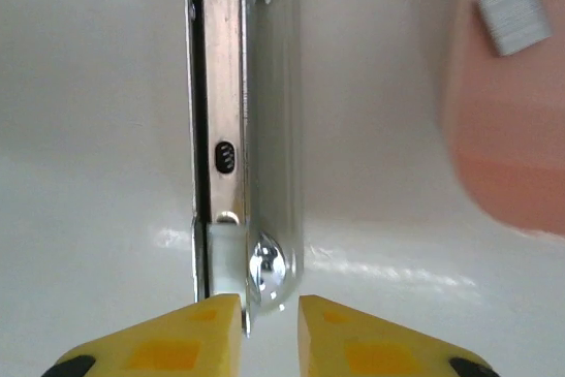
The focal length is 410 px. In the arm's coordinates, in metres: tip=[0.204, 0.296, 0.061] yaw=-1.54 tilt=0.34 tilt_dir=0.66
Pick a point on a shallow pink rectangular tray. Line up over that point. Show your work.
Shallow pink rectangular tray: at (514, 179)
Spot straight below the gripper: (297, 241)
Error right in the picture ≈ 0.065 m
Error up in the picture ≈ 0.025 m
Picture right, in the arm's axes = (cos(yaw), sin(yaw)) = (cos(-1.54), sin(-1.54)) = (0.031, -1.000)
Picture up, in the arm's axes = (-sin(yaw), cos(yaw)) = (1.000, 0.031)
Move = error right × picture right + error up × picture up = 0.065 × (0.031, -1.000) + 0.025 × (1.000, 0.031) = (0.027, -0.064) m
Target = tip + move = (0.204, 0.296) + (0.027, -0.064) = (0.231, 0.232) m
Distance to move = √(0.027² + (-0.064)²) = 0.069 m
Lined up before the move (within 0.02 m)? 0.069 ≥ 0.02, so no
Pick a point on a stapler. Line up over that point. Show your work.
Stapler: at (243, 107)
Spot straight below the gripper: (297, 241)
Error right in the picture ≈ -0.012 m
Error up in the picture ≈ 0.046 m
Picture right, in the arm's axes = (cos(yaw), sin(yaw)) = (cos(-1.54), sin(-1.54)) = (0.031, -1.000)
Picture up, in the arm's axes = (-sin(yaw), cos(yaw)) = (1.000, 0.031)
Move = error right × picture right + error up × picture up = -0.012 × (0.031, -1.000) + 0.046 × (1.000, 0.031) = (0.046, 0.013) m
Target = tip + move = (0.204, 0.296) + (0.046, 0.013) = (0.250, 0.309) m
Distance to move = √(0.046² + 0.013²) = 0.048 m
Lined up before the move (within 0.02 m)? 0.048 ≥ 0.02, so no
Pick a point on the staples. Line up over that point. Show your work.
Staples: at (514, 14)
Spot straight below the gripper: (297, 241)
Error right in the picture ≈ 0.058 m
Error up in the picture ≈ 0.070 m
Picture right, in the arm's axes = (cos(yaw), sin(yaw)) = (cos(-1.54), sin(-1.54)) = (0.031, -1.000)
Picture up, in the arm's axes = (-sin(yaw), cos(yaw)) = (1.000, 0.031)
Move = error right × picture right + error up × picture up = 0.058 × (0.031, -1.000) + 0.070 × (1.000, 0.031) = (0.072, -0.056) m
Target = tip + move = (0.204, 0.296) + (0.072, -0.056) = (0.276, 0.240) m
Distance to move = √(0.072² + (-0.056)²) = 0.091 m
Lined up before the move (within 0.02 m)? 0.091 ≥ 0.02, so no
